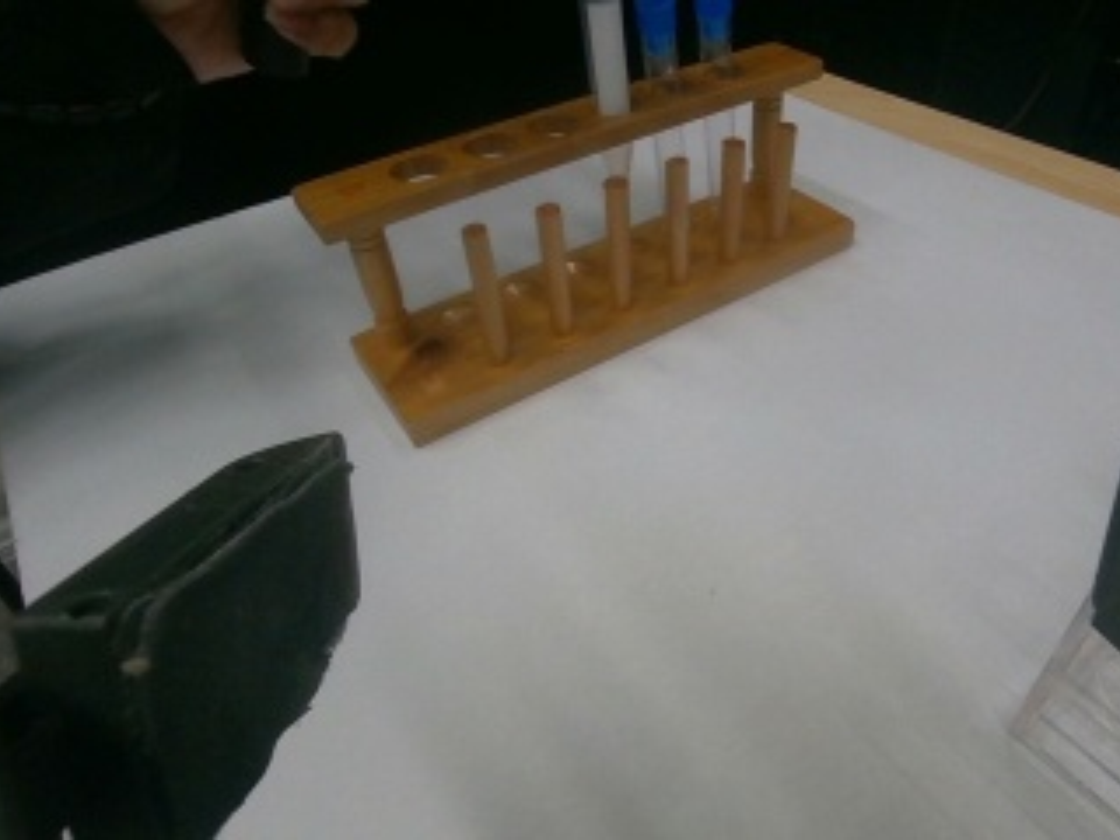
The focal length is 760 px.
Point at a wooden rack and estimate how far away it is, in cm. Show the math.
Location: (460, 358)
Edge pixels: (372, 310), (792, 144)
Size in the image = sqrt((792 - 372)^2 + (310 - 144)^2) = 452 px
True size ≈ 19.8 cm
Depth = focal length * true size / size in the image = 760 * 19.8 / 452 = 33.3 cm
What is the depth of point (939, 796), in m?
0.194
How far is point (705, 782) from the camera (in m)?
0.199
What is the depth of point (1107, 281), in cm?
35.7
